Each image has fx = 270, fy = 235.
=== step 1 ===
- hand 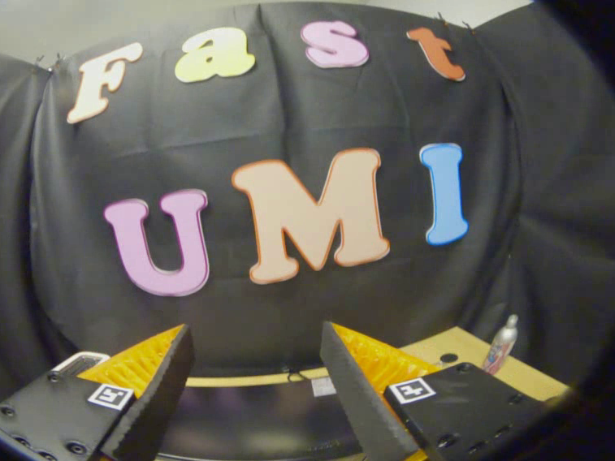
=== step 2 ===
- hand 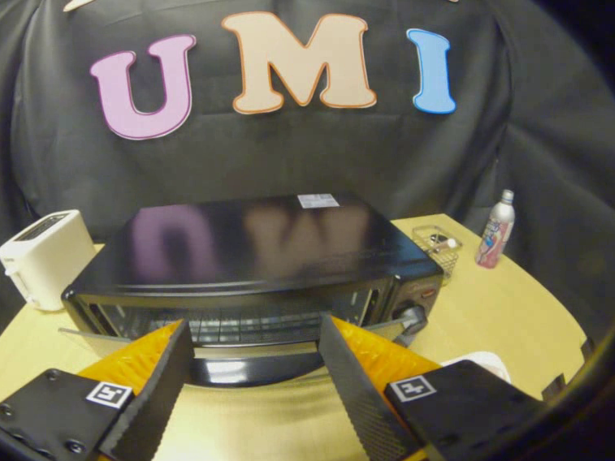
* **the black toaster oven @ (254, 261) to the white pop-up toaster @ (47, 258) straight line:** 40.3 centimeters
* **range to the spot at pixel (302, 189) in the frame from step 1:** 60.8 centimeters
